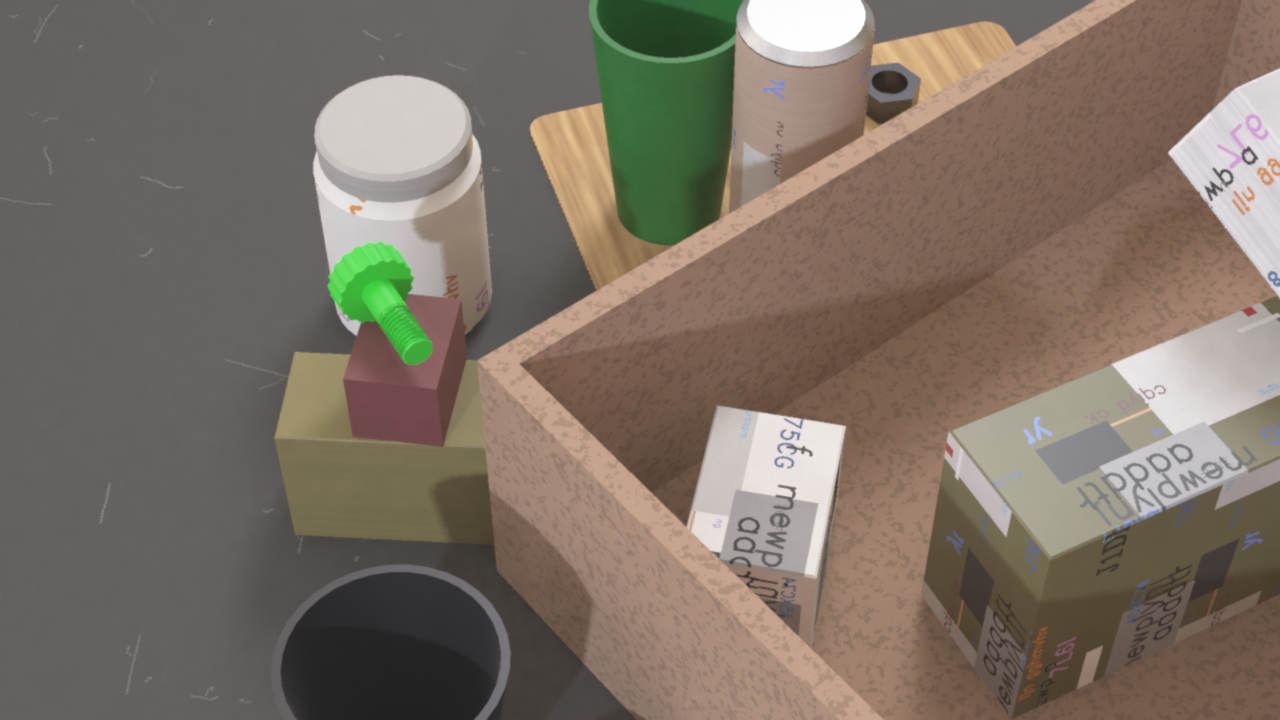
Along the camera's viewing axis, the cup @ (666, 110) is 32.8 inches out.
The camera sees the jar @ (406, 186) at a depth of 31.1 inches.
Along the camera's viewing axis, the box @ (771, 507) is 28.6 inches out.
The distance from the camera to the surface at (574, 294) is 34.8 inches.
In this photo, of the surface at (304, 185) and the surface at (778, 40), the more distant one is the surface at (304, 185).
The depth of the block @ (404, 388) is 28.7 inches.
